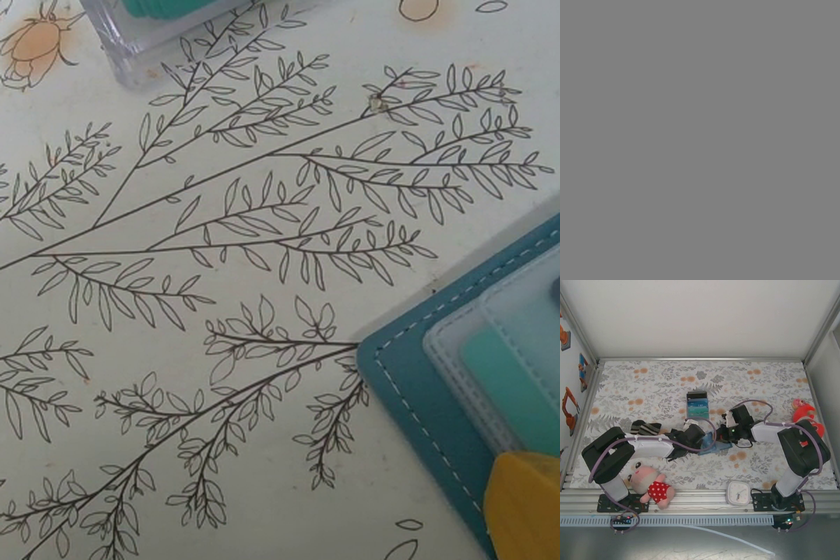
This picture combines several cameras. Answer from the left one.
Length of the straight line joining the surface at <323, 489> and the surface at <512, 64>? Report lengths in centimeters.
9.3 centimeters
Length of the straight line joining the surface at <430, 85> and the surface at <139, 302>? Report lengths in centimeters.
7.6 centimeters
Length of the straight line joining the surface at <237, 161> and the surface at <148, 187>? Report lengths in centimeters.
2.1 centimeters
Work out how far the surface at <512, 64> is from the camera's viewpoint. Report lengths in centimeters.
11.7 centimeters
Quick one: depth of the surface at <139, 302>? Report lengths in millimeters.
115 millimeters
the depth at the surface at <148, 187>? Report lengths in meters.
0.120 meters
